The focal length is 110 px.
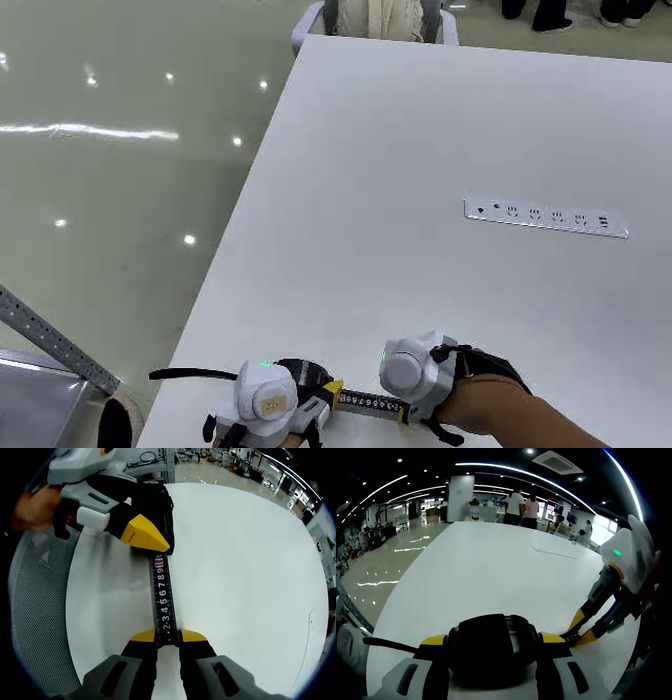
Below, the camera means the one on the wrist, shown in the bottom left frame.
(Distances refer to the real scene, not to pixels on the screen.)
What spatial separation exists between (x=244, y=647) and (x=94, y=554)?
291mm

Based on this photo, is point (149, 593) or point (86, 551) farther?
point (86, 551)

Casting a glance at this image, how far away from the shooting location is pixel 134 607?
136mm

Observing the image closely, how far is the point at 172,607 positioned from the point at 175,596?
0.02 metres

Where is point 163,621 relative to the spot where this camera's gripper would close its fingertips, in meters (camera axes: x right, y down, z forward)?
(-0.010, -0.017, -0.016)

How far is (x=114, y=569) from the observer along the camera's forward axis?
0.15 metres

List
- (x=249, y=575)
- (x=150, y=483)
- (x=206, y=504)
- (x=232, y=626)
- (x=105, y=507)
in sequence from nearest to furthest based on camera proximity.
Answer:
1. (x=105, y=507)
2. (x=150, y=483)
3. (x=232, y=626)
4. (x=249, y=575)
5. (x=206, y=504)

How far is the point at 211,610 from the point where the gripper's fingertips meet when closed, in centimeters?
5.4

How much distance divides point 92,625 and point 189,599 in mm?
150

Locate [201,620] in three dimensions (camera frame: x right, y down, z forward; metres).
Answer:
(0.039, 0.052, 0.127)

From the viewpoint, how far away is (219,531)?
0.551ft

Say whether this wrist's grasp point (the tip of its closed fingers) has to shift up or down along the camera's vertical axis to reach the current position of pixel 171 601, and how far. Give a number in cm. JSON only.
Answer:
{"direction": "up", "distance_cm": 3.6}

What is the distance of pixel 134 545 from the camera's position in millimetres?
103

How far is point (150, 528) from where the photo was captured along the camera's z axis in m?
0.10

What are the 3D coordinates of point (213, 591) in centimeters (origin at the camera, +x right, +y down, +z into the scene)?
(5.8, 1.7, 13.7)

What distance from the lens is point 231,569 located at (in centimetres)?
14.5

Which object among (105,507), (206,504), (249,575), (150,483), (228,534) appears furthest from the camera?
(206,504)

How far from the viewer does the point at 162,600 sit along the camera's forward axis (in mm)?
118

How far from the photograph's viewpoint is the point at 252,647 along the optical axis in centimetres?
10.5

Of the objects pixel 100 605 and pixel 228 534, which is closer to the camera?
pixel 100 605

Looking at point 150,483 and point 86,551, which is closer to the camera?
point 150,483

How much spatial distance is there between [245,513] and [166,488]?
0.698ft

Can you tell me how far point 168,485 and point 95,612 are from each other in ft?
1.13

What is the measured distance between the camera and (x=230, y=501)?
0.20 metres

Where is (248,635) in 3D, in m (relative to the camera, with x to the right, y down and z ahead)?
(0.113, 0.082, 0.113)

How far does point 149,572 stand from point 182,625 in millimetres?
83

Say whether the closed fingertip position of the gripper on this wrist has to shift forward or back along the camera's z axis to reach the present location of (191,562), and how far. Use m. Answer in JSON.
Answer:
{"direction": "forward", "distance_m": 0.026}
